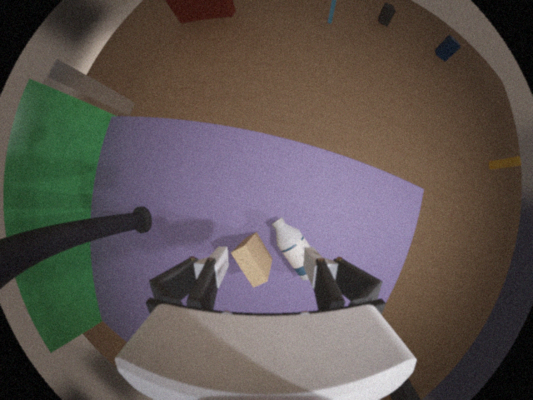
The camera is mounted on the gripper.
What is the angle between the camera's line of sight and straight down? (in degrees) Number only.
6
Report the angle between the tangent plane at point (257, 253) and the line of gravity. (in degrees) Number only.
0
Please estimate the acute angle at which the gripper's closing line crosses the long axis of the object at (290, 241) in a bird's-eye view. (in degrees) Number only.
55
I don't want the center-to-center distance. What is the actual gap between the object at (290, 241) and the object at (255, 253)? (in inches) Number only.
1.4
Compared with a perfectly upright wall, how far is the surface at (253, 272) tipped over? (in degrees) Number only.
90
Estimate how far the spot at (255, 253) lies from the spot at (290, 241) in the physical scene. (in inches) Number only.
3.4
